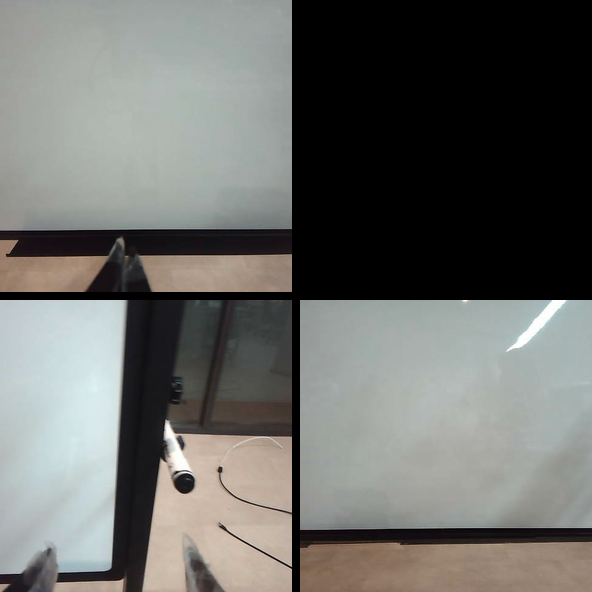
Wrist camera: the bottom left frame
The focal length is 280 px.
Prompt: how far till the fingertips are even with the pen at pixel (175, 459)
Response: The pen at pixel (175, 459) is 111 mm ahead.

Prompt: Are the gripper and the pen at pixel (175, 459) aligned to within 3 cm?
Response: no

